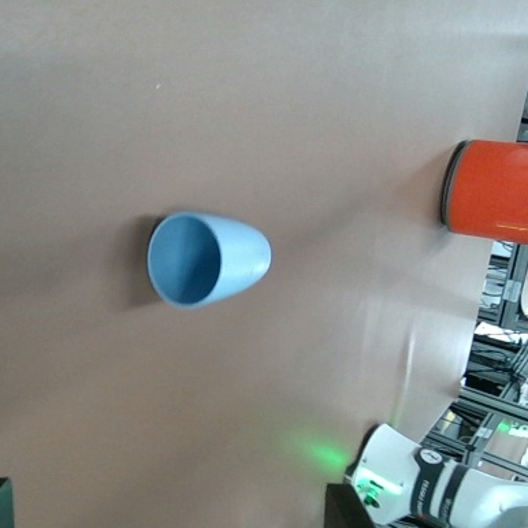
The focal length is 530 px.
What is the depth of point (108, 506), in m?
0.503
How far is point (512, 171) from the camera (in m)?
0.904
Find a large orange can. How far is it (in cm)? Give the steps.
Position in the image: (509, 190)
Edge pixels: (510, 240), (522, 144)
Size in the image = √((522 − 510)² + (240 − 144)²) = 97 px
Real size ≈ 16.8 cm
Depth = focal length × real size / size in the image = 530 × 16.8 / 97 = 91.8 cm
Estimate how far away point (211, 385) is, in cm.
57.9
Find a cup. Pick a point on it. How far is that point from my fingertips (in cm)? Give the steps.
Where the fingertips would meet: pixel (169, 512), depth ≈ 16.4 cm
Cup: pixel (205, 257), depth ≈ 47.1 cm
Forward = object depth − fingertip depth = 47.1 − 16.4 = 30.7 cm
Right of the fingertips ≈ 1.3 cm
Down from the fingertips ≈ -11.0 cm
Straight-line distance = √(forward² + right² + down²) = √(30.7² + 1.3² + (-11.0)²) = 32.6 cm
